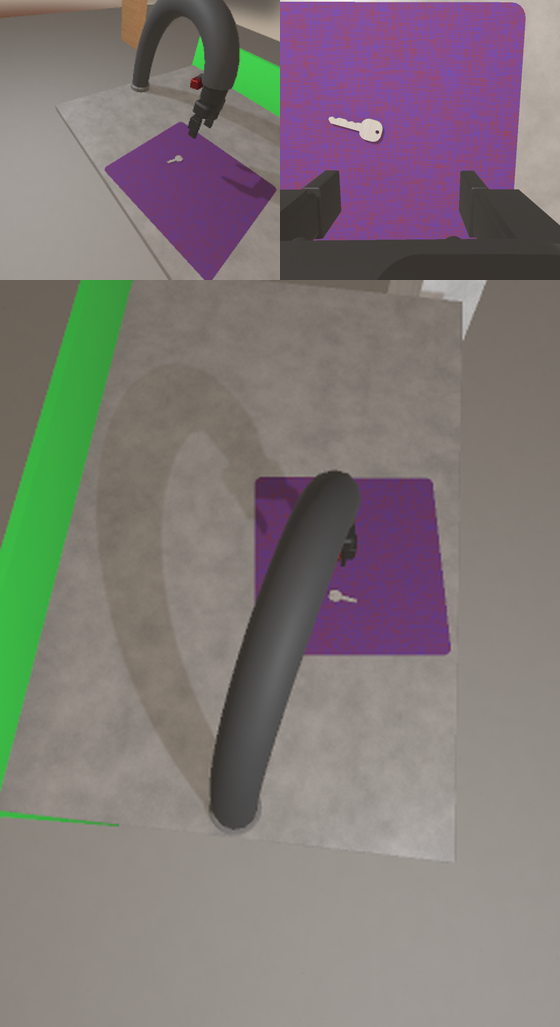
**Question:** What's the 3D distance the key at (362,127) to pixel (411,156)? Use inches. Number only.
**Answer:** 2.3

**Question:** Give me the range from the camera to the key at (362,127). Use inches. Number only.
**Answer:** 9.3

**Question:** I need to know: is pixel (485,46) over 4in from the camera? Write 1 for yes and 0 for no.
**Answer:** 1

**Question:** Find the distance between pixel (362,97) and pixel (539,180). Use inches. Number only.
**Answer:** 8.5

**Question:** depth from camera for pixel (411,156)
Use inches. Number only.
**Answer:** 9.7

